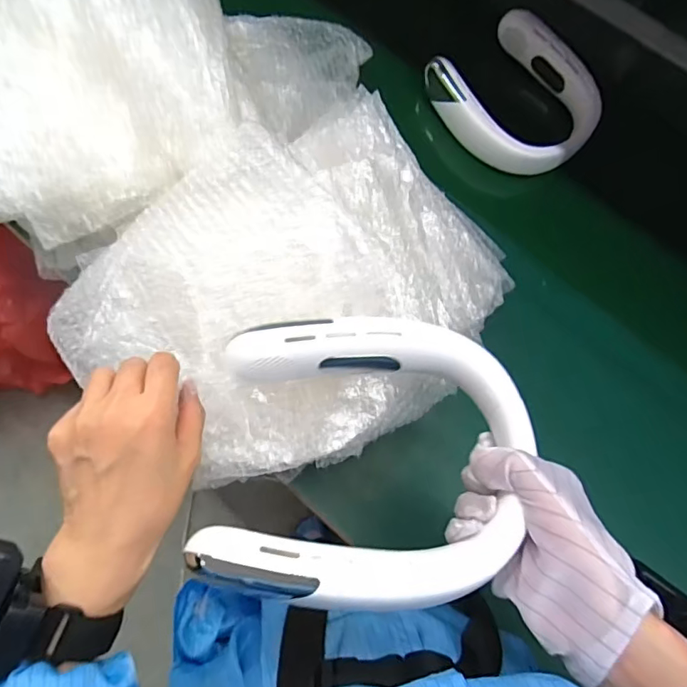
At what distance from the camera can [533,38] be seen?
660 millimetres

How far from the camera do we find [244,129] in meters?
0.448

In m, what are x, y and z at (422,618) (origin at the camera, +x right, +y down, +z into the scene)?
(0.056, 0.195, 0.353)

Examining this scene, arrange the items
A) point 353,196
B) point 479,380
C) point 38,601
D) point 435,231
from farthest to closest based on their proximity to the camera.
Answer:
1. point 435,231
2. point 353,196
3. point 479,380
4. point 38,601

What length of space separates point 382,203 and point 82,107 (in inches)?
11.76

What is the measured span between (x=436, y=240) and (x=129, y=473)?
32.3 cm

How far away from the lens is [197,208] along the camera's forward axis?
1.384ft

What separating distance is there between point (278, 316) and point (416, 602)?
232 mm

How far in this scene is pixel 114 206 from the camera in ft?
1.577

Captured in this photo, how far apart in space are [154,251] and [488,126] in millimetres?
433

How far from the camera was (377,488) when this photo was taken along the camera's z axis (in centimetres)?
51.3

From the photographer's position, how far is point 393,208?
0.428 m

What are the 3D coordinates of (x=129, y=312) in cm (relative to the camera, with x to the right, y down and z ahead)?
(-17.1, -2.5, 39.8)

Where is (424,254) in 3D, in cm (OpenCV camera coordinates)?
(7.2, -7.9, 44.9)

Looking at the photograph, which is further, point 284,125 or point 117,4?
point 284,125

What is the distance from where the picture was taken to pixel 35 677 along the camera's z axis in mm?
214

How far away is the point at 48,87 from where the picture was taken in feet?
1.542

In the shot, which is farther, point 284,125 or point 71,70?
point 284,125

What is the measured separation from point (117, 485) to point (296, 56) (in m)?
0.503

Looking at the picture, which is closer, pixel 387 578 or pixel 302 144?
pixel 387 578

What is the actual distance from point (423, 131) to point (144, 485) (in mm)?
631

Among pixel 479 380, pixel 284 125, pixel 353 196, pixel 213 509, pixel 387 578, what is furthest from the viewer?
pixel 213 509

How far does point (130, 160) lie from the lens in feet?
1.522
